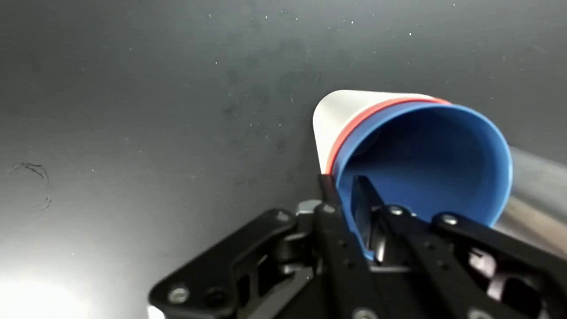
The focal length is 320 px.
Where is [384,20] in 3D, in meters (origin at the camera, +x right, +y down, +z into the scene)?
(0.095, -0.134, 0.309)

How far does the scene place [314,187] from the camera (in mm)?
355

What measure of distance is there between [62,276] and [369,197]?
0.419 metres

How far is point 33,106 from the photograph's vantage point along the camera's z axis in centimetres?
34.4

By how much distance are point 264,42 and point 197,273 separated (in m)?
0.271

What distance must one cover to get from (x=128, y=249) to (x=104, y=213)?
50 mm

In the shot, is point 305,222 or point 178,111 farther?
point 178,111

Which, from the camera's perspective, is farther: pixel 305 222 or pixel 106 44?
pixel 106 44

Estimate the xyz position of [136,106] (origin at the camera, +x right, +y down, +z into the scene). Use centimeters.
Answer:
(-15.5, -5.7, 33.9)

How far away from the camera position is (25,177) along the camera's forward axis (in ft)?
1.197

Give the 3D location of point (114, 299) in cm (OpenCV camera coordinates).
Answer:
(-21.1, 17.2, 40.3)

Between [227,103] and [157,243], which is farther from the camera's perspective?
[157,243]

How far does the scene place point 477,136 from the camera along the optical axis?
16.8 cm

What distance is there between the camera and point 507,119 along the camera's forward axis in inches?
12.93

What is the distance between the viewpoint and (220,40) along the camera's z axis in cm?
31.9

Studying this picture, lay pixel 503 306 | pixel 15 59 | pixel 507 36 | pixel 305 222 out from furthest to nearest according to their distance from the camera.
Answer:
pixel 15 59 → pixel 507 36 → pixel 305 222 → pixel 503 306

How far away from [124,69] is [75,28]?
0.058 metres

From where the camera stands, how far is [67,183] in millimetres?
365

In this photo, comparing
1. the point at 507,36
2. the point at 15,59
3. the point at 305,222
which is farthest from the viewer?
the point at 15,59

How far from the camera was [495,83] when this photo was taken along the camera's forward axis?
320 mm

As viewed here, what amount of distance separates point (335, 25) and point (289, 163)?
0.145m

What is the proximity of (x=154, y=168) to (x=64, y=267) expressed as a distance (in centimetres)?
17.7

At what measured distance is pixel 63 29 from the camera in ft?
1.056
